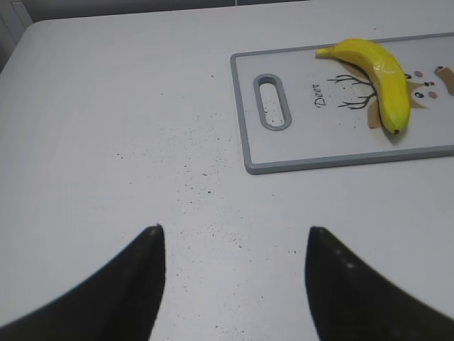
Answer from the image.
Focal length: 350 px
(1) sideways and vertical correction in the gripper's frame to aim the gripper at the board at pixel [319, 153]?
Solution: The gripper should go 10.2 centimeters right and 6.3 centimeters down.
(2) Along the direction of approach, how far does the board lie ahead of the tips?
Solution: Still 28.5 centimeters.
